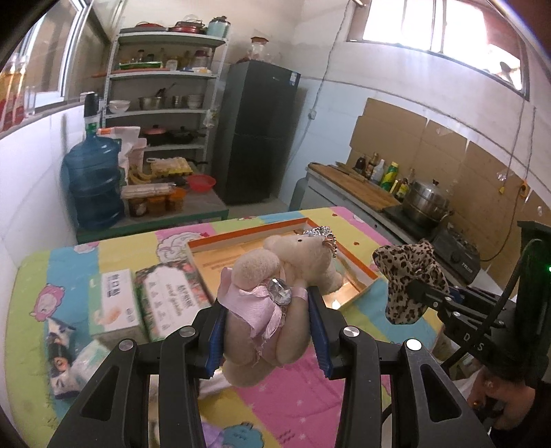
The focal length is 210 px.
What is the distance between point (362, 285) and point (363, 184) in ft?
3.550

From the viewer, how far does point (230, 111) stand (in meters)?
1.732

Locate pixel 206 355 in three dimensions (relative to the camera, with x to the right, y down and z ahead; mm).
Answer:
(-25, 45, 69)

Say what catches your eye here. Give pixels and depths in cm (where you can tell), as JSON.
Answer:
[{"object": "beige plush bear", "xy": [264, 286], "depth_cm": 10.7}, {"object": "box", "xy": [358, 293]}]

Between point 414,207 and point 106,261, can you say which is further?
point 414,207

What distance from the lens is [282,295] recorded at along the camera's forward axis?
0.108 metres

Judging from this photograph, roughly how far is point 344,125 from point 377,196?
2.848 feet

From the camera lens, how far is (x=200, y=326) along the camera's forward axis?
8.3cm

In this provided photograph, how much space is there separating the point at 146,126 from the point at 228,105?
836 millimetres

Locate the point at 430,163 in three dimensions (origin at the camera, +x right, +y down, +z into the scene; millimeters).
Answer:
(1095, -496, 1094)

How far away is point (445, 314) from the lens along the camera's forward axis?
123mm

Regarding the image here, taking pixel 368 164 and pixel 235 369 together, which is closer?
pixel 235 369

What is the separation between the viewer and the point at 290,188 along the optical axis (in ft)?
7.809

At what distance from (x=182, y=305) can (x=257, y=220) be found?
331mm

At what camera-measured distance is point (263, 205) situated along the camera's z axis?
2.371 meters

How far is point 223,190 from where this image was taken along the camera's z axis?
2.091 meters

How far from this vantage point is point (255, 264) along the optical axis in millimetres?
108

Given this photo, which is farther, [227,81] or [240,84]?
[227,81]
